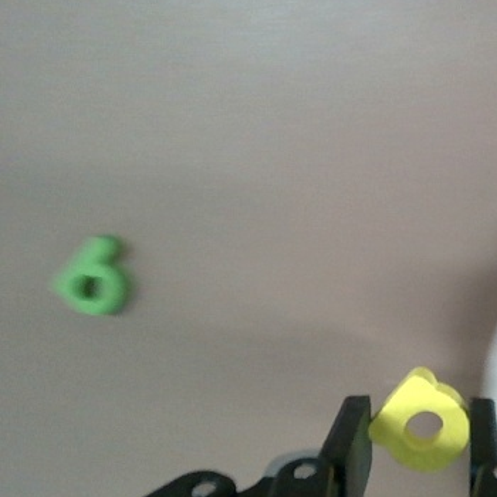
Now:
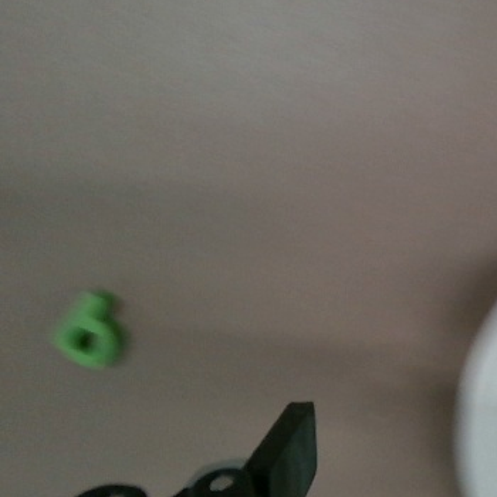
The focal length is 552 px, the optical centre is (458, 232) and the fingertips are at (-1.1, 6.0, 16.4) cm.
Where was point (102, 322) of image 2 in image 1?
[108, 267]
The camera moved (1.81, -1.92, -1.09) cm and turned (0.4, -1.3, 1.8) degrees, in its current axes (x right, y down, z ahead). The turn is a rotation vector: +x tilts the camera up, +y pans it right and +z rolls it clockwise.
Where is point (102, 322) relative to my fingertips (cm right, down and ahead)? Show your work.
In image 1: (108, 267)
Lens distortion: small
Corrected for the turn = (108, 267) rotated by (-0.4, 1.3, -1.8) degrees = (126, 281)
Shift in y = 281 − 322 = -41 px
Pixels from centre = 281 − 232 = 49 px
Depth = (focal length × move down − pixels from centre × move ahead) / shift = (552 × (-1.92) − 49 × (-1.09)) / (-41) = (-1059.84 − (-53.41)) / (-41) = -1006.43 / (-41) = 24.5 cm
Right of the camera ≈ -16.0 cm
Down from the camera ≈ 4.1 cm
Offset = (right, down, depth) − fingertips = (-16.0, 4.1, 24.5) − (-1.1, 6.0, 16.4) = (-14.9, -1.9, 8.1) cm
Between the fingers? no
